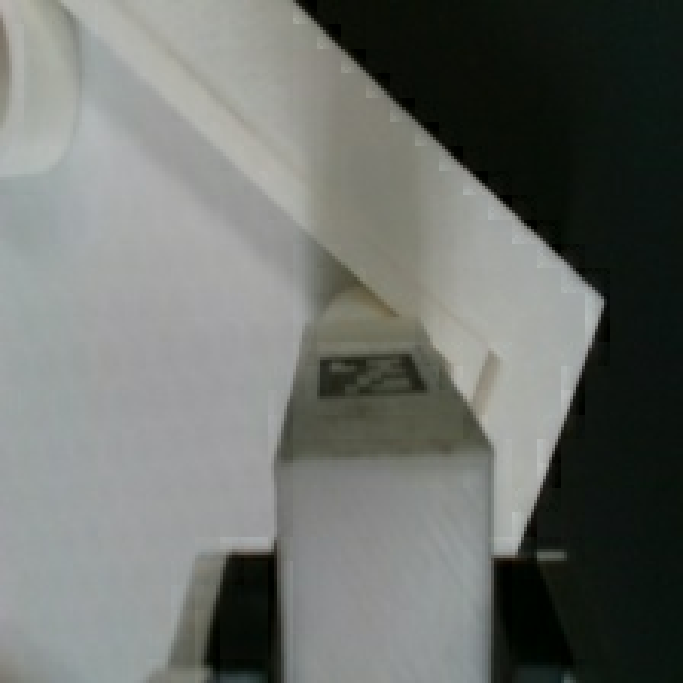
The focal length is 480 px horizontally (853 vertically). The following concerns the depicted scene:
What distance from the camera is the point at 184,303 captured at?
0.159 m

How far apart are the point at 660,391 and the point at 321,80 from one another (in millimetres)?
126

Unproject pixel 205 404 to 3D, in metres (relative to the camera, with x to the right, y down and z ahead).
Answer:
(-0.048, 0.013, 0.163)

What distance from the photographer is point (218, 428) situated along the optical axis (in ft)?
0.540

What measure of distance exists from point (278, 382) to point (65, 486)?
0.253ft

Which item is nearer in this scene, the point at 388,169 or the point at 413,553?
the point at 413,553

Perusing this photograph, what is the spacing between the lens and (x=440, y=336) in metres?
0.132

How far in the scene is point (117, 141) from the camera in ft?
0.500

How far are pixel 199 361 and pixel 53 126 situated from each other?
5.7 centimetres

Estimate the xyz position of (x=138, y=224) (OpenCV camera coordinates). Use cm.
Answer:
(-6.7, -2.0, 15.6)

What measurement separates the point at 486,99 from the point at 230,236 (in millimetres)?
84

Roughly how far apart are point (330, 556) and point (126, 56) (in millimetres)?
102

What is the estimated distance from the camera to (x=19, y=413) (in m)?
0.162

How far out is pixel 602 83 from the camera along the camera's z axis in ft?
0.486

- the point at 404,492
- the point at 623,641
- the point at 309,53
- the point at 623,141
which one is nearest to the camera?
the point at 404,492

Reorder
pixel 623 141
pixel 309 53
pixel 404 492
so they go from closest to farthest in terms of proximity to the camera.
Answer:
pixel 404 492
pixel 309 53
pixel 623 141

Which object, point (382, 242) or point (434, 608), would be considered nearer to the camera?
point (434, 608)

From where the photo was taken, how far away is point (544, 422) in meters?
0.134

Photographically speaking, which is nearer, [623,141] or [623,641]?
[623,141]

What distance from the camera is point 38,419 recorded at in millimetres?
163

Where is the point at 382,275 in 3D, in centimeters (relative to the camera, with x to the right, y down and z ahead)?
(1.0, -0.9, 13.0)

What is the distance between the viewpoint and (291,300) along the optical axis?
0.158 metres

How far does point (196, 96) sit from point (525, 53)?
97 mm
